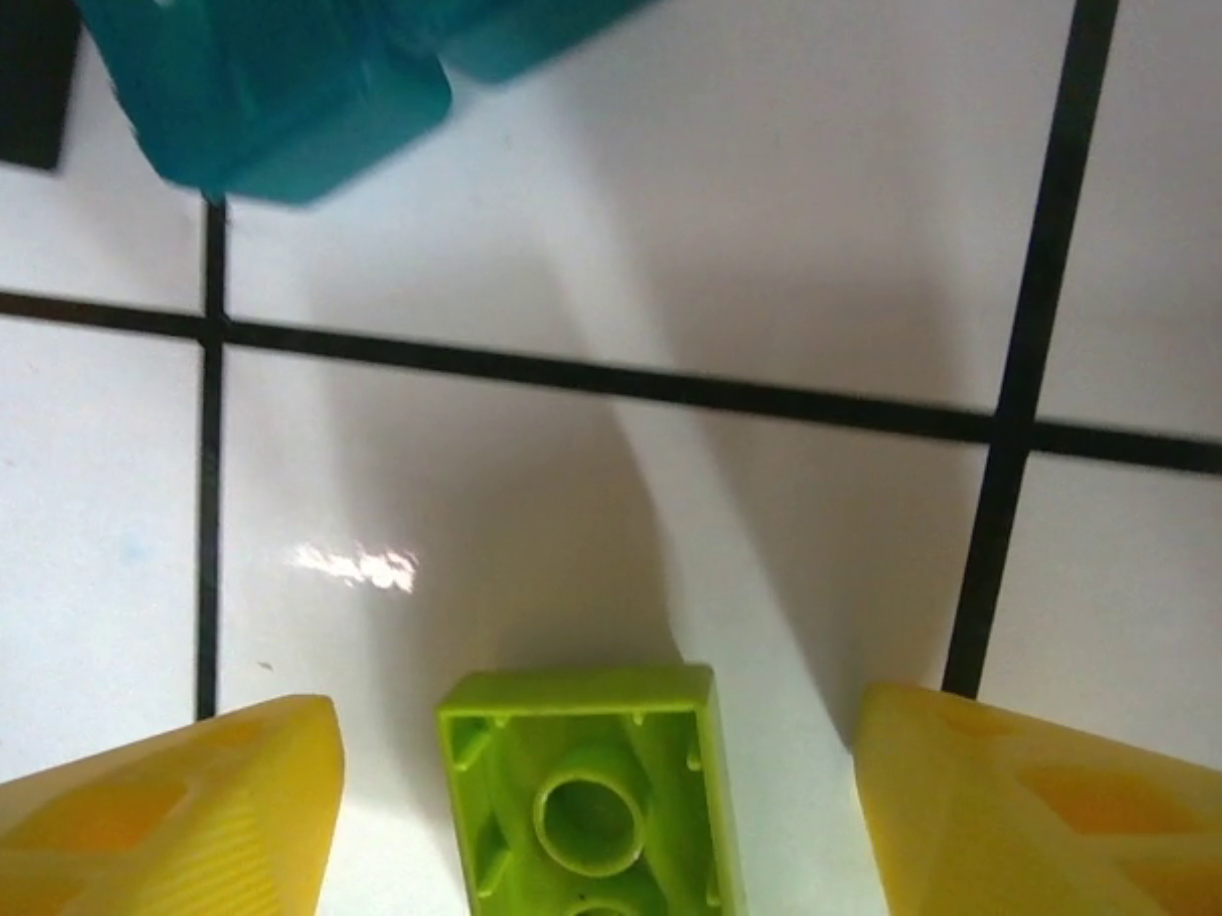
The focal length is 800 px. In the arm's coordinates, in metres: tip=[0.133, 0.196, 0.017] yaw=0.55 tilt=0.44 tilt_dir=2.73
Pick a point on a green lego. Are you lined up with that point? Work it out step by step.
Green lego: at (584, 774)
Going straight down, the gripper lands at: (594, 734)
Error right in the picture ≈ 0.000 m
Error up in the picture ≈ -0.002 m
Picture right, in the arm's axes = (cos(yaw), sin(yaw)) = (cos(0.55), sin(0.55)) = (0.853, 0.523)
Picture up, in the arm's axes = (-sin(yaw), cos(yaw)) = (-0.523, 0.853)
Move = error right * picture right + error up * picture up = 0.000 * (0.853, 0.523) + (-0.002) * (-0.523, 0.853) = (0.001, -0.002) m
Target = tip + move = (0.133, 0.196) + (0.001, -0.002) = (0.134, 0.194) m
Distance to move = sqrt(0.001^2 + (-0.002)^2) = 0.002 m
Lined up (within 0.02 m)? 0.002 < 0.02, so yes
